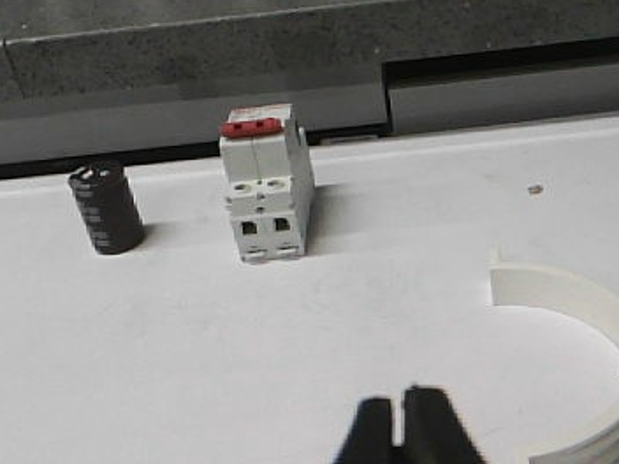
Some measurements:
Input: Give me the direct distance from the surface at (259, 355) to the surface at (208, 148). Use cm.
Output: 22.2 centimetres.
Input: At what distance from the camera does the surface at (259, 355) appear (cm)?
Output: 41.0 centimetres.
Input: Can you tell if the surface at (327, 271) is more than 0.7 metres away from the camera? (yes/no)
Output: No.
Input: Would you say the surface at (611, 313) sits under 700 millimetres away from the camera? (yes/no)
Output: Yes.
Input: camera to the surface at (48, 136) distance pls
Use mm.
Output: 603 millimetres.
